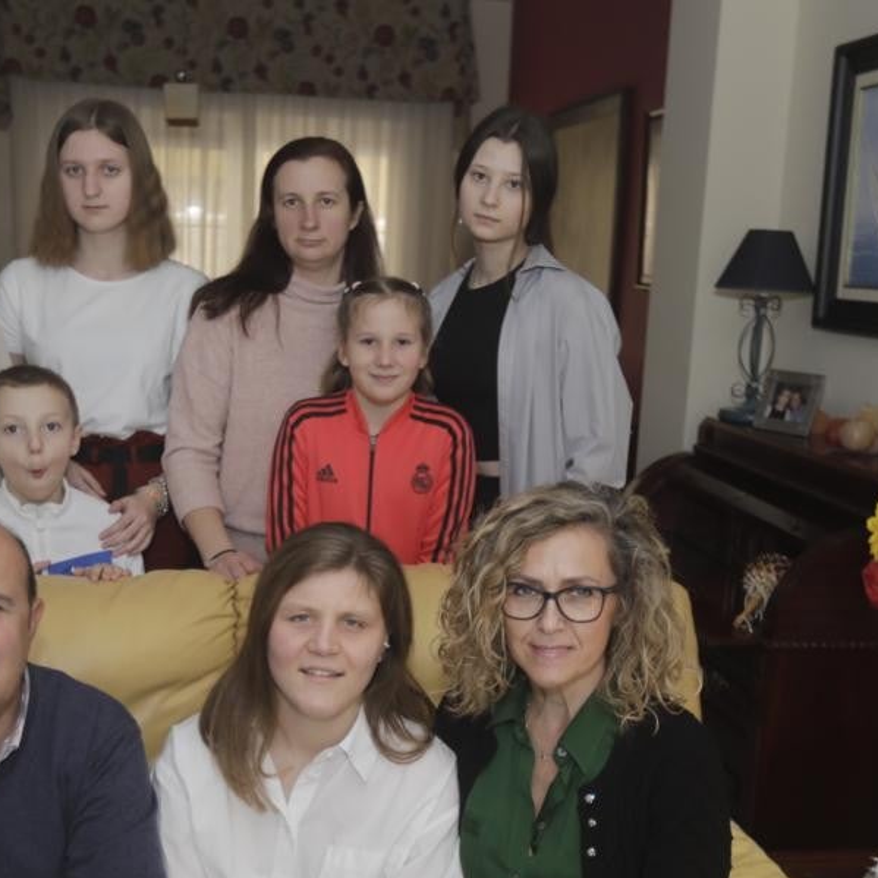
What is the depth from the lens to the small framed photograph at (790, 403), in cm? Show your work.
Edge pixels: (796, 371), (783, 432)
Actual span across the view ≈ 16.5 cm
Apparent span = √((796 - 783)² + (432 - 371)²) = 62 px
Focal length ≈ 1220 px
Depth = focal length · actual span / apparent span = 1220 · 16.5 / 62 = 324.7 cm
